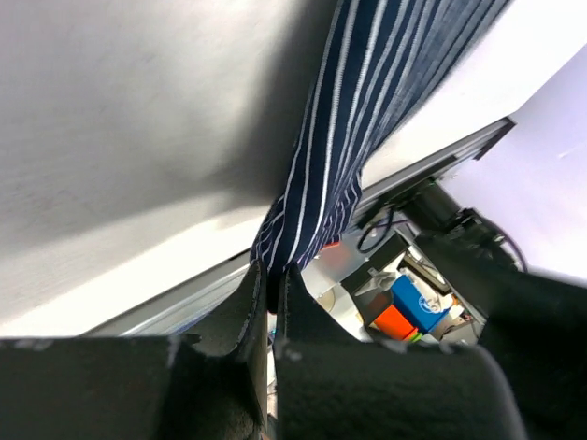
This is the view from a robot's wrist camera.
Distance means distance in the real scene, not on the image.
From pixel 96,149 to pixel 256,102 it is 5 cm.
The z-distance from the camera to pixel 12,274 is 11 cm.
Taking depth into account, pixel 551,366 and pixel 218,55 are 20 cm apart.
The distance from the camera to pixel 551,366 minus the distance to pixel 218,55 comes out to 7 cm.
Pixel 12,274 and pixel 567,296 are 21 cm apart.
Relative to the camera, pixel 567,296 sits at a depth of 16 cm.
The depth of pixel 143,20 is 8 cm.
